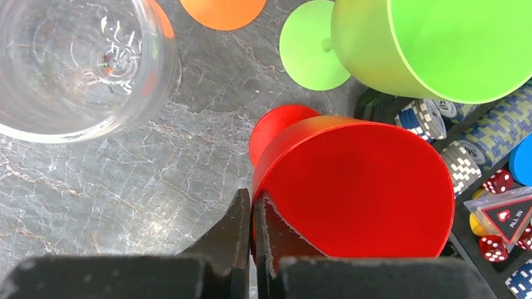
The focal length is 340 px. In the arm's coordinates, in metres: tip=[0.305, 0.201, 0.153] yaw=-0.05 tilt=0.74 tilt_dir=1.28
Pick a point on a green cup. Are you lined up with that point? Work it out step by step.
Green cup: pixel (444, 34)
Where the gripper would land, going straight down: (219, 148)
Error right in the picture: about 0.120 m
Error up in the picture: about 0.079 m
Picture right, in the arm's axes = (cos(yaw), sin(yaw)) = (cos(-0.05), sin(-0.05)) = (0.999, -0.050)
Picture up, in the arm's axes = (-sin(yaw), cos(yaw)) = (0.050, 0.999)
Move = error right * picture right + error up * picture up = 0.120 * (0.999, -0.050) + 0.079 * (0.050, 0.999) = (0.124, 0.073) m
Target = tip + move = (0.305, 0.201) + (0.124, 0.073) = (0.429, 0.274) m
Length of the move = sqrt(0.124^2 + 0.073^2) = 0.144 m
Lined up (within 0.02 m)? 0.144 >= 0.02, so no
